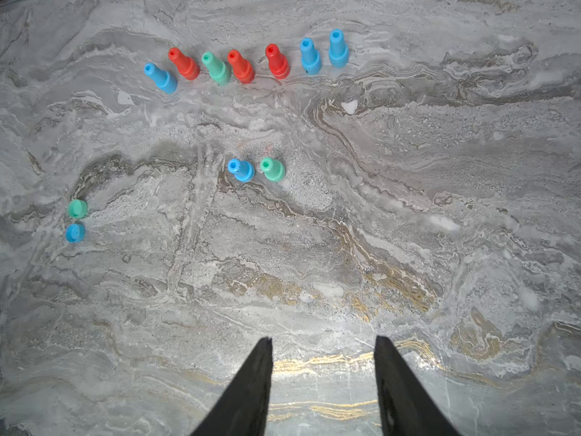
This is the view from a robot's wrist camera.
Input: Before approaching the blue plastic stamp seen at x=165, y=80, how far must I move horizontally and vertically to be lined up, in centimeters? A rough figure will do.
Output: 24 centimeters left / 9 centimeters up
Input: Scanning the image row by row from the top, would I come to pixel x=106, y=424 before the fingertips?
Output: no
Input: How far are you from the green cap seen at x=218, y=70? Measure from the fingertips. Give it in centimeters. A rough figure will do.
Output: 37 centimeters
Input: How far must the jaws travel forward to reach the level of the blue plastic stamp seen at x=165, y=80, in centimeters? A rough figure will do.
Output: 33 centimeters
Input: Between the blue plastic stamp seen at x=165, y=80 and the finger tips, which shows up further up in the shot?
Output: the blue plastic stamp seen at x=165, y=80
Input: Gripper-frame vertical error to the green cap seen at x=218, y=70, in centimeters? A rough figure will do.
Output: 10 centimeters up
